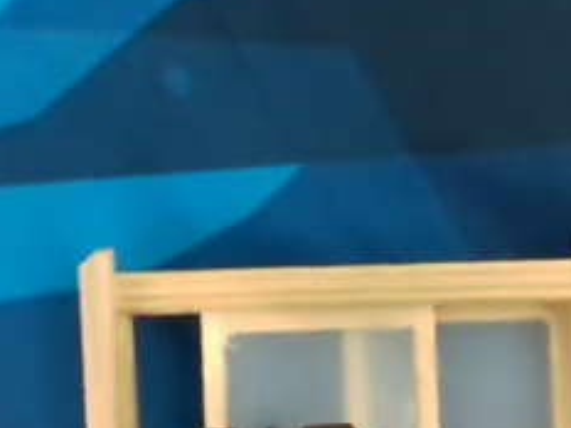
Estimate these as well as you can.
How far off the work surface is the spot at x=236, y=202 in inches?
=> 0.0 inches
